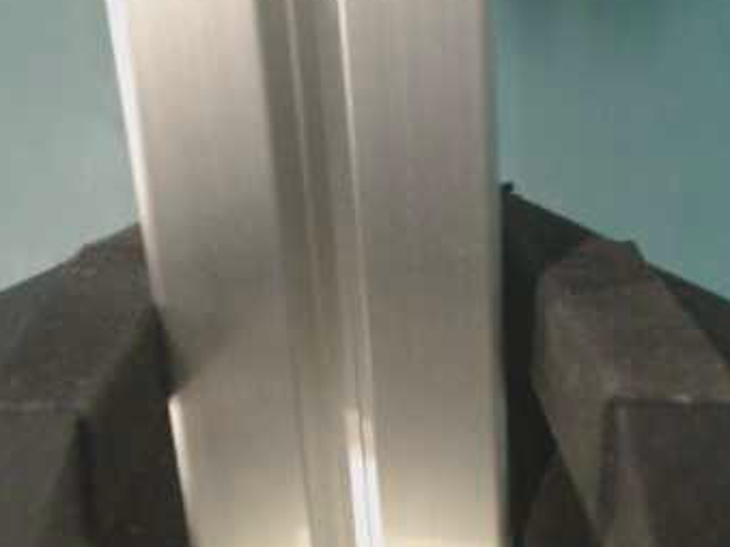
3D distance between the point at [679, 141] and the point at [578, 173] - 0.8 inches
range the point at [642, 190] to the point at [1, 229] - 5.1 inches
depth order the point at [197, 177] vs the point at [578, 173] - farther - The point at [578, 173]
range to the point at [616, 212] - 11.1 inches
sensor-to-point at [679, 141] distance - 10.8 inches
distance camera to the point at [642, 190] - 11.0 inches
